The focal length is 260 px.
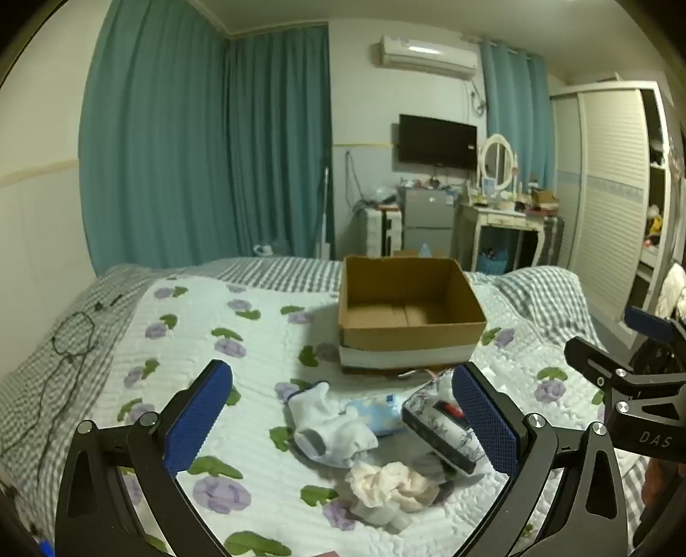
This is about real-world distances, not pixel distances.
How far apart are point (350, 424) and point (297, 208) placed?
2.133 metres

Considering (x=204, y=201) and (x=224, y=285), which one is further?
(x=204, y=201)

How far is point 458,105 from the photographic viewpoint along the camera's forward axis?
1731mm

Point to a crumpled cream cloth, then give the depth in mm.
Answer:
(392, 482), 196 mm

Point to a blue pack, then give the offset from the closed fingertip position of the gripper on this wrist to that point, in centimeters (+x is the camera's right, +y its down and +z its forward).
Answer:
[377,414], offset (4.6, 12.0, 16.7)

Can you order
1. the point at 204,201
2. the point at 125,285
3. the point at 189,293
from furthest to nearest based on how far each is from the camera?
the point at 204,201, the point at 125,285, the point at 189,293

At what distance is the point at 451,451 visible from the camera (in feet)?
0.655

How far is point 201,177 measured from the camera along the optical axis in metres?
1.530

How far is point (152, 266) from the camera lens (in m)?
1.106

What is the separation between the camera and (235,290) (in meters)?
0.505

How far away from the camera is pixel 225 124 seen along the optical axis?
177.0 cm

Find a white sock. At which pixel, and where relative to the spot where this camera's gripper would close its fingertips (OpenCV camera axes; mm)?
[328, 424], offset (-12, 109, 121)

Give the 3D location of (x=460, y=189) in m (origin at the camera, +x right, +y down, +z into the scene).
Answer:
(1.043, -0.859, 2.021)

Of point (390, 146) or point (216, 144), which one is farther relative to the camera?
point (390, 146)

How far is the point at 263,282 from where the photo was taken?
0.586 meters

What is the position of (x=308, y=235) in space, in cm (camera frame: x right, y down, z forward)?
(-28.7, -46.6, 228.9)

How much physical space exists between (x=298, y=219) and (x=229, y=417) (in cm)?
212.2

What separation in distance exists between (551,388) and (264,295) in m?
0.529

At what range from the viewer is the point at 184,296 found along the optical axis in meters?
0.426

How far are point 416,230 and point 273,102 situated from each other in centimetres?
161.3
